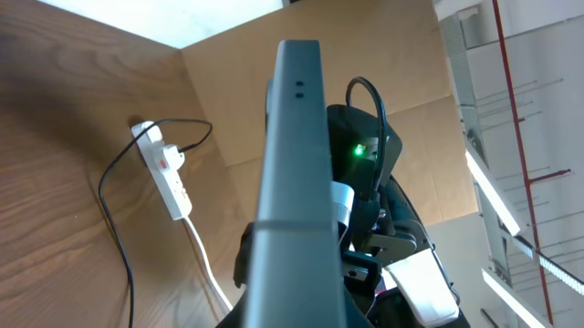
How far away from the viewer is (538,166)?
3211mm

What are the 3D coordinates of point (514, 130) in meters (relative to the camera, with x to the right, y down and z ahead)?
(2.367, -0.364, 3.162)

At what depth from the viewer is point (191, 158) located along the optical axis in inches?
31.02

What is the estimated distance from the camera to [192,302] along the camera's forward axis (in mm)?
589

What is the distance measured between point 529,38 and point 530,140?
1.049 m

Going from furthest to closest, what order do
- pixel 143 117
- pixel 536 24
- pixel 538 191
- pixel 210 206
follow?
pixel 538 191
pixel 536 24
pixel 210 206
pixel 143 117

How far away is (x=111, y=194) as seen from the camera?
0.464 meters

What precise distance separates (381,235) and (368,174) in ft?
0.199

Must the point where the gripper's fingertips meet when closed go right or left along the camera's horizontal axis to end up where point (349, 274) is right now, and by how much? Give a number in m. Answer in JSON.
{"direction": "right", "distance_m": 0.040}

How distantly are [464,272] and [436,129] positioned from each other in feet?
12.363

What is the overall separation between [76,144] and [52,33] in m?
0.178

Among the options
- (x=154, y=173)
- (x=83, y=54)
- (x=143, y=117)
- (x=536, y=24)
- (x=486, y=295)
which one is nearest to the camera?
(x=83, y=54)

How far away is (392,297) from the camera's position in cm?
43.1

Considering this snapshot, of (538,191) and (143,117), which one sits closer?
(143,117)

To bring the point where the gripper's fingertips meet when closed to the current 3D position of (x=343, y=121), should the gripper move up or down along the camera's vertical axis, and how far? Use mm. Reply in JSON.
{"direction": "up", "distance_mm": 70}

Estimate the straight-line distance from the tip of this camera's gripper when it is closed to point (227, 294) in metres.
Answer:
0.738

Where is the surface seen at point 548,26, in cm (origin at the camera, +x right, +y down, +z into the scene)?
(251.9, -136.5, 290.8)

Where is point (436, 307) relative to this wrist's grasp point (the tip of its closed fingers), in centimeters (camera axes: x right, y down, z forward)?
(17.3, 14.0, 26.1)

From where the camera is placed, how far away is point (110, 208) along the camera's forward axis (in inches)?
17.82

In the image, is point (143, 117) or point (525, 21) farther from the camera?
point (525, 21)

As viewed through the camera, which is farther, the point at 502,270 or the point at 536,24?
the point at 502,270

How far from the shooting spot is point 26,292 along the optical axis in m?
0.303

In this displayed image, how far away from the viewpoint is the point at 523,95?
307.3 centimetres

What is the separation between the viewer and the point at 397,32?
88.2 centimetres

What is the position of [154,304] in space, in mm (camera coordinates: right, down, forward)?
(-228, 229, 479)

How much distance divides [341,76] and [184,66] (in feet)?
1.639

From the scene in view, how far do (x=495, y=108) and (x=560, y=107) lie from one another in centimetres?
64.2
